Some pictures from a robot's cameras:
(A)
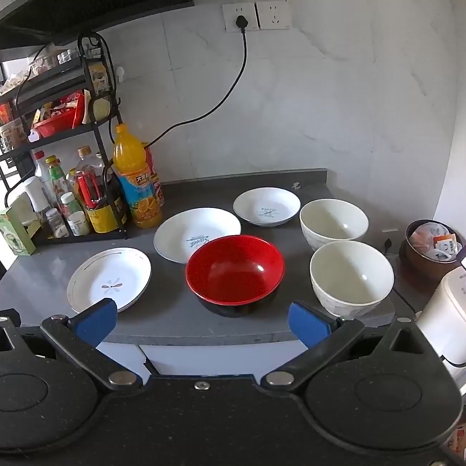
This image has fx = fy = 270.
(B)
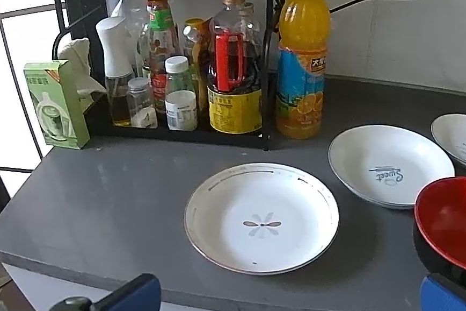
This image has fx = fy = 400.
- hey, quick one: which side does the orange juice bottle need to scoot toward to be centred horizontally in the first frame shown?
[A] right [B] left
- A
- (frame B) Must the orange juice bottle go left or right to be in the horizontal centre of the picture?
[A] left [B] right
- A
